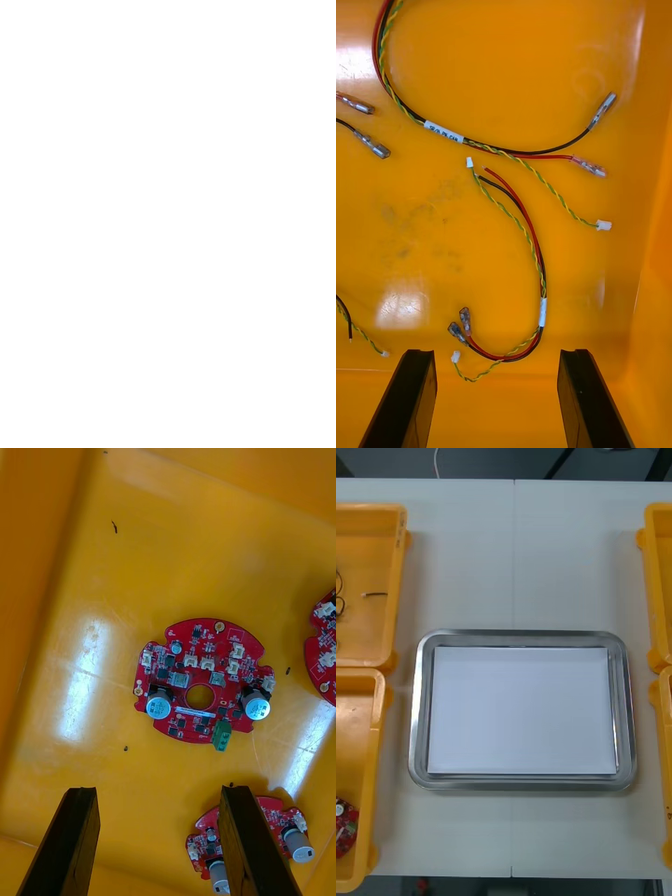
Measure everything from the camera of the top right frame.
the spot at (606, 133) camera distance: 6.2 inches.
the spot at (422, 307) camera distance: 8.0 inches.
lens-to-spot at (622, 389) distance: 8.2 inches.
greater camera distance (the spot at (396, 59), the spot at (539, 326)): The spot at (539, 326).
